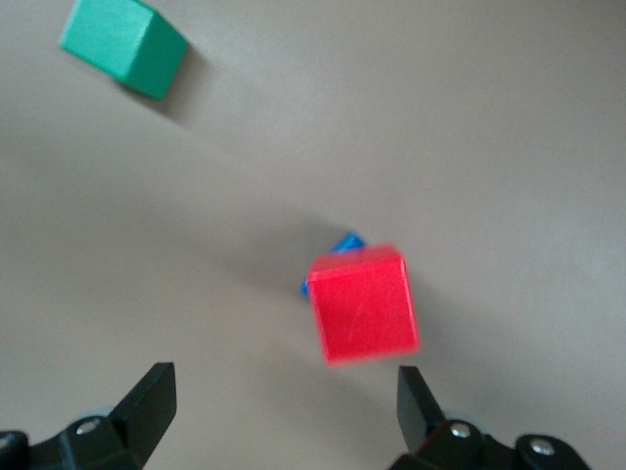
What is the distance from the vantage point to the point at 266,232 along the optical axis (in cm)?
29.1

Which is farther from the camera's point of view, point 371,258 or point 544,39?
point 544,39

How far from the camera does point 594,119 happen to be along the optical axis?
26.5 centimetres

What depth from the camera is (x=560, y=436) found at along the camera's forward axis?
289 mm

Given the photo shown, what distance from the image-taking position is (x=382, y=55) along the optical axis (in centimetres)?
27.2

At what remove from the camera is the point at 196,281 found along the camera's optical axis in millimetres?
299

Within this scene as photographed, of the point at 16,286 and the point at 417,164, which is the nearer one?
the point at 417,164

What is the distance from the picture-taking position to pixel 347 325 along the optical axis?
0.183 m

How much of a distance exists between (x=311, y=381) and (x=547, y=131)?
0.256 metres

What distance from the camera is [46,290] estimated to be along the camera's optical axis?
0.310 meters

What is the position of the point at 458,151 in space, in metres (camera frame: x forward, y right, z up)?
(0.274, 0.104, 0.062)

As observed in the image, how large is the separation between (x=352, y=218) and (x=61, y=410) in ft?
0.970

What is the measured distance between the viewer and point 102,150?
0.295 meters

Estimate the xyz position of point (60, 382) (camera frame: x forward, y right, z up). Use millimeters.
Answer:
(317, -216, -123)

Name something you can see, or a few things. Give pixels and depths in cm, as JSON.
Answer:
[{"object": "blue cube", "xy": [343, 245], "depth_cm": 25.3}, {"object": "red block", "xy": [363, 304], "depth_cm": 18.1}]

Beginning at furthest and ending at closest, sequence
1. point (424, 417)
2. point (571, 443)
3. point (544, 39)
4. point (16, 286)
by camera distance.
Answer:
point (16, 286) > point (571, 443) > point (544, 39) > point (424, 417)

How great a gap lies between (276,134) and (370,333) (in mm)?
168

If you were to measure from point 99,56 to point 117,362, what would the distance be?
0.232m
